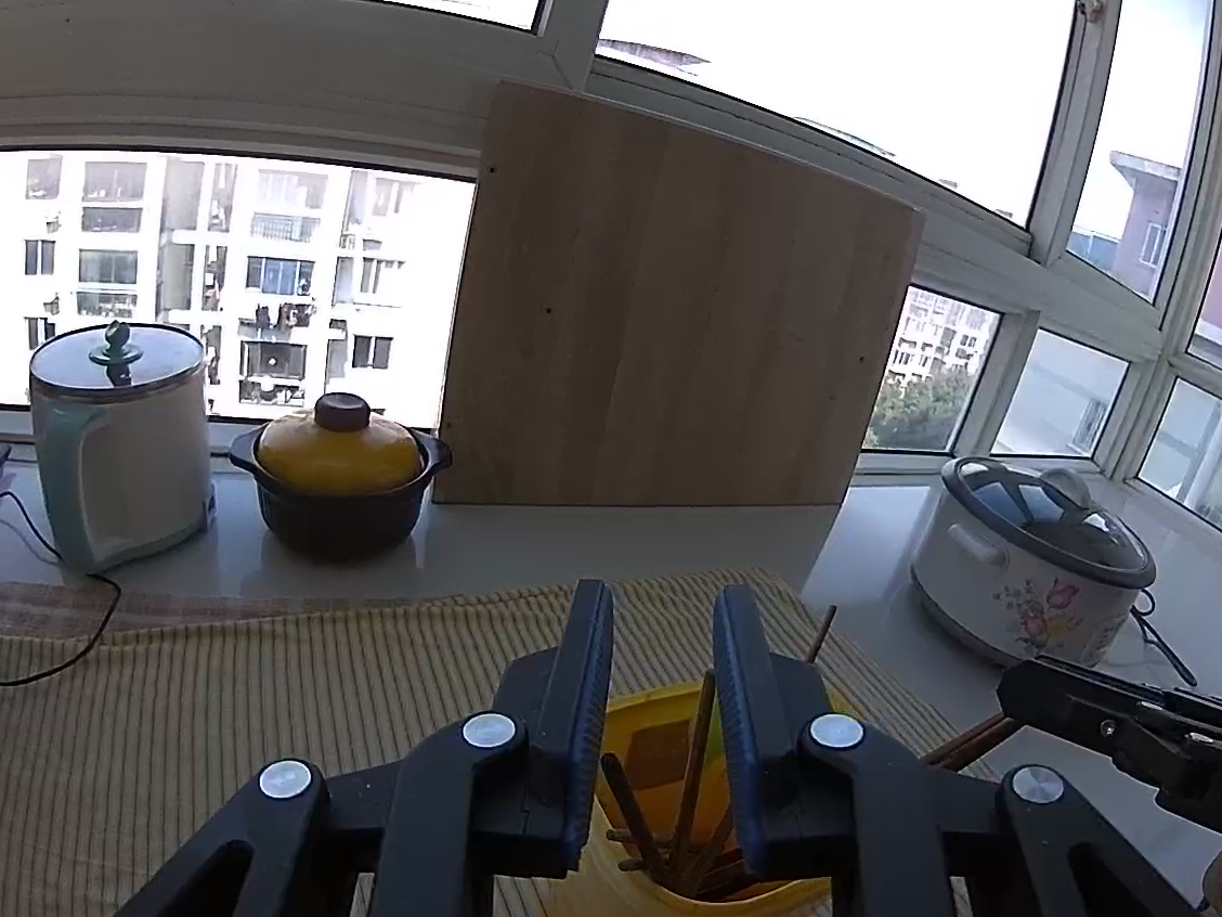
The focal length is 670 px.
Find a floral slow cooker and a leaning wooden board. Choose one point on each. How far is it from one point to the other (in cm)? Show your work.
Floral slow cooker: at (1035, 564), depth ≈ 54.3 cm
Leaning wooden board: at (667, 335), depth ≈ 69.0 cm
Difference in the image plane ≈ 40.7 cm
Depth difference = 69.0 - 54.3 = 14.7 cm
Straight-line distance = sqrt(difference in the image plane^2 + depth difference^2) = sqrt(40.7^2 + 14.7^2) = 43.3 cm
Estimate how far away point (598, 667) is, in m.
0.094
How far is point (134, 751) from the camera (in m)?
0.270
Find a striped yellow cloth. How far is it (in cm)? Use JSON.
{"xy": [148, 758], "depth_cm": 27.1}
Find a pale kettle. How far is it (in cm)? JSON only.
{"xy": [114, 455], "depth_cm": 36.5}
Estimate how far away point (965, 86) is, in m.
0.864
